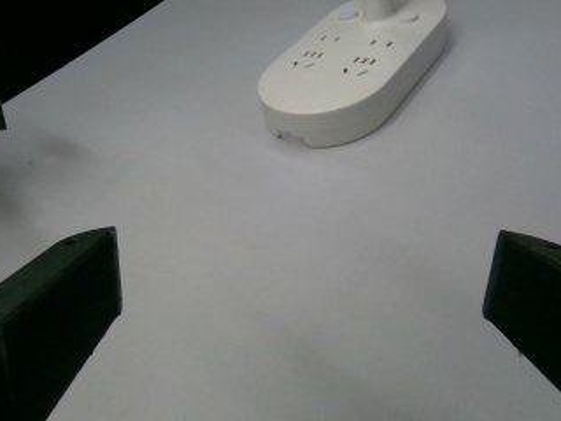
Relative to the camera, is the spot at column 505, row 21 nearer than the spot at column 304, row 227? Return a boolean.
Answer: False
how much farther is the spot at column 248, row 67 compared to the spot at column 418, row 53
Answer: 10.0 centimeters.
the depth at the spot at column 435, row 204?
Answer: 21.3 centimeters.
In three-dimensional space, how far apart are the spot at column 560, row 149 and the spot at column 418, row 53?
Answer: 11.0 centimeters.
